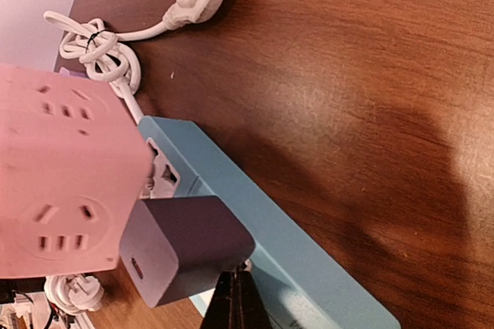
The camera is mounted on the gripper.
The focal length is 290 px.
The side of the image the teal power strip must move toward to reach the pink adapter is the left.
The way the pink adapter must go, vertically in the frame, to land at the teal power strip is down.
